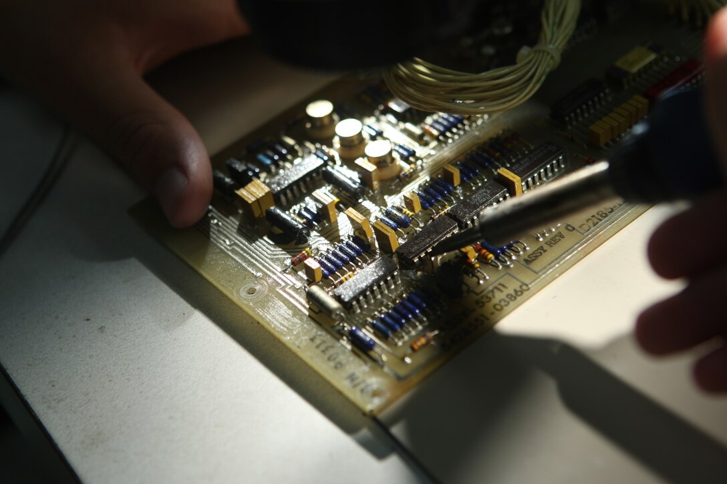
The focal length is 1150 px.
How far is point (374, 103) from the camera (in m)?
0.337
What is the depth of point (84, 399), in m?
0.277
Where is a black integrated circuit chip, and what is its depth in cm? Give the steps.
Pixel: (536, 166)
Opposite edges: (505, 182), (564, 151)
Apparent span = √((564 − 505)² + (182 − 151)²) = 67 px
Real span ≈ 1.8 cm
Depth = focal length × real span ÷ apparent span = 1150 × 1.8 ÷ 67 = 30.9 cm
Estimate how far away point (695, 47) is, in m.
0.333
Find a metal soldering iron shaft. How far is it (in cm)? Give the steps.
Pixel: (536, 207)
Opposite edges: (432, 253), (607, 177)
Apparent span = √((607 − 432)² + (253 − 177)²) = 191 px
Real span ≈ 4.3 cm
Depth = focal length × real span ÷ apparent span = 1150 × 4.3 ÷ 191 = 25.9 cm
